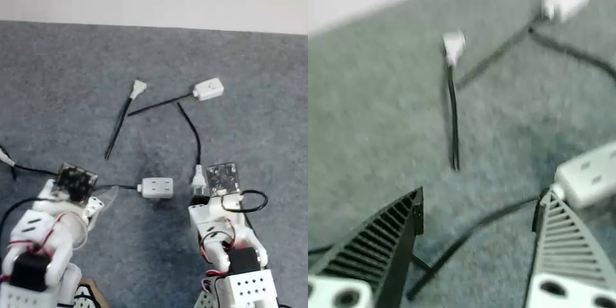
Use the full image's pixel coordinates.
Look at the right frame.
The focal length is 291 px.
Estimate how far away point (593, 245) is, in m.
0.089
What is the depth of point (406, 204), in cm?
12.0
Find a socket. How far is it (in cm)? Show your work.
Position in the image: (601, 174)
Edges: (587, 152), (608, 197)
Span in pixels = √((608 - 587)² + (197 - 152)²) = 50 px
True span ≈ 3.3 cm
Depth = focal length · true span / span in pixels = 291 · 3.3 / 50 = 19.2 cm
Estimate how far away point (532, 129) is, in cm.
24.6
